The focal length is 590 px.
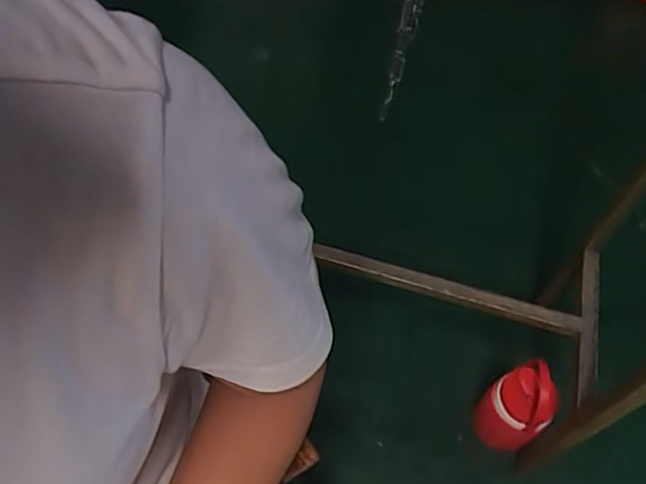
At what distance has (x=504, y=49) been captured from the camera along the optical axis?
2000mm

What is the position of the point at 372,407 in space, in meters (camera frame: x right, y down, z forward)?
(0.108, 0.363, 1.302)

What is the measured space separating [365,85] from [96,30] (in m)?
2.132

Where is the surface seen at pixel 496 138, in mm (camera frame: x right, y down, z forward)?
(622, -370, 2125)

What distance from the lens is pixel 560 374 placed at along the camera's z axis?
1243 mm

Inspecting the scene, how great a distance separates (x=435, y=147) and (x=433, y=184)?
155 millimetres

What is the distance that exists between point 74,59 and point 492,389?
1143 millimetres

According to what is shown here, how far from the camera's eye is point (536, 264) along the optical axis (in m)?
2.230

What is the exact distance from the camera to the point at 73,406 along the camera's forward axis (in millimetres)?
213

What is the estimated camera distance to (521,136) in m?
2.059

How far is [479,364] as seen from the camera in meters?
1.296

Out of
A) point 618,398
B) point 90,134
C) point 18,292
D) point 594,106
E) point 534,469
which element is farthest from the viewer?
point 594,106

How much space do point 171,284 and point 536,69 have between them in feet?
6.545

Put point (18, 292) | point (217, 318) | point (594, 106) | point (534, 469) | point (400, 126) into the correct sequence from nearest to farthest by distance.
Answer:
point (18, 292)
point (217, 318)
point (534, 469)
point (594, 106)
point (400, 126)

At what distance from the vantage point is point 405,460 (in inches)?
49.12

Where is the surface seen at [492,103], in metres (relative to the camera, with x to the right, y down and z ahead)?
(0.591, -0.484, 2.061)

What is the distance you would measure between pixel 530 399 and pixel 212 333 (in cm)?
102.1

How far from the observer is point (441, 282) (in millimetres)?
1090

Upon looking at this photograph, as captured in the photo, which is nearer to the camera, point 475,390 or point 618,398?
point 618,398

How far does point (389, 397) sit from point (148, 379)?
113.8cm

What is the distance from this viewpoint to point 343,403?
1.311 metres

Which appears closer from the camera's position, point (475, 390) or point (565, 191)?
point (475, 390)
